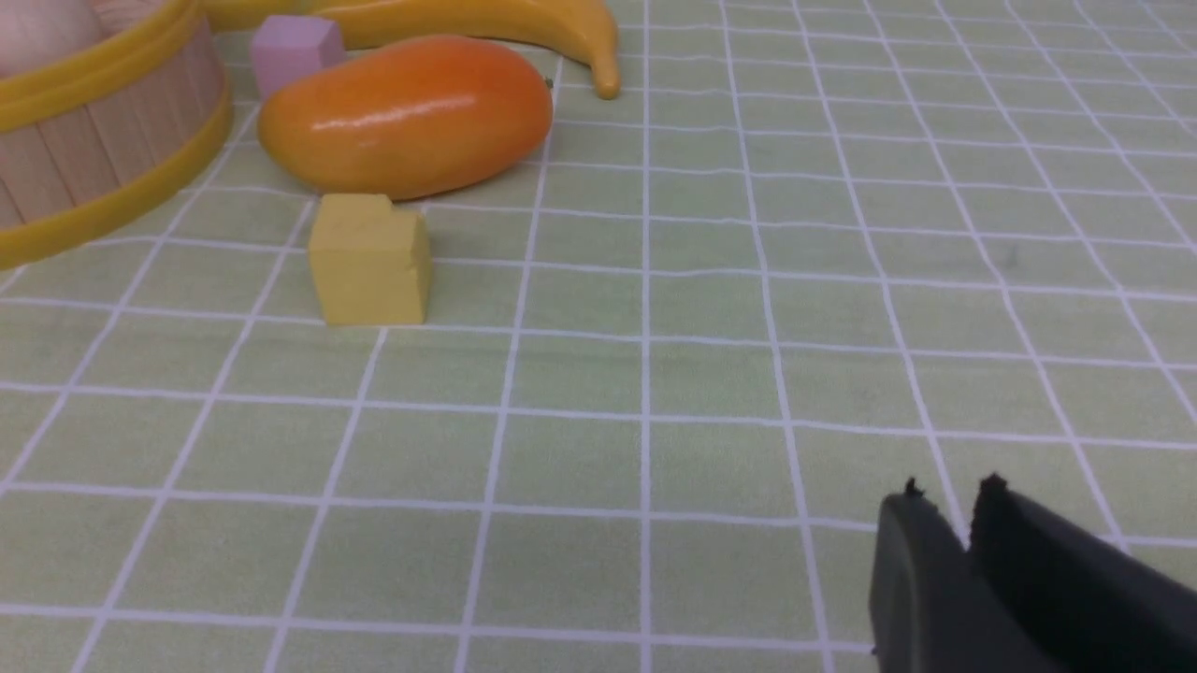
Quick one: depth of the yellow cube? Use metres. 0.296 meters
In the real world, how wide is the yellow cube? Use metres. 0.045 meters
